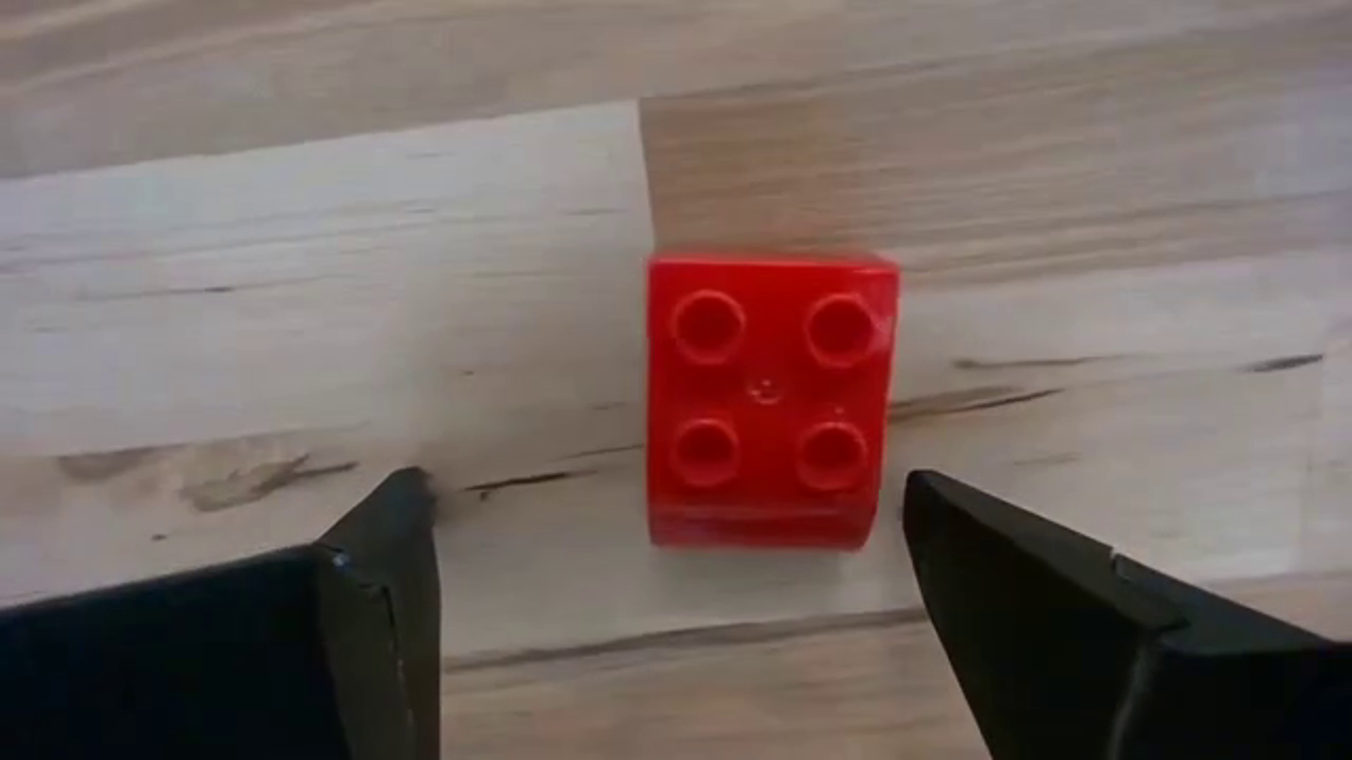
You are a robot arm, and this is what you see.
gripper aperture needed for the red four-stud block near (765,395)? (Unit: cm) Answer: 3.2
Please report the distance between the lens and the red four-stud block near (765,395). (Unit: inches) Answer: 3.6
